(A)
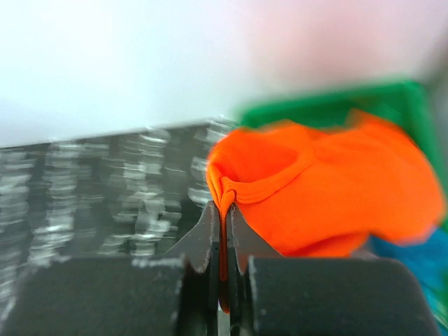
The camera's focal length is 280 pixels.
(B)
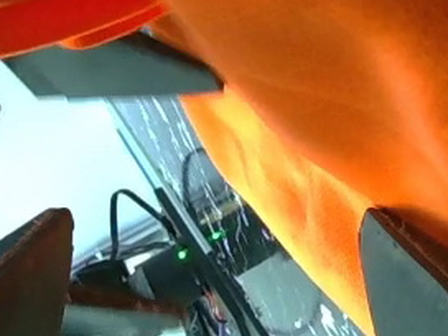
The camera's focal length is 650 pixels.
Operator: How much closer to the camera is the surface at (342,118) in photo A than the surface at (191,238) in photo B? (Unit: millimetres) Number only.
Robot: 250
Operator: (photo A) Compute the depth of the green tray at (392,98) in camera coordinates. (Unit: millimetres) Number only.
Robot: 379
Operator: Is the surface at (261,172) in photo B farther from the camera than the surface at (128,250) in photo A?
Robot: Nope.
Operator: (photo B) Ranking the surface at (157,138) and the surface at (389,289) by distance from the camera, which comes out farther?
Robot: surface at (157,138)
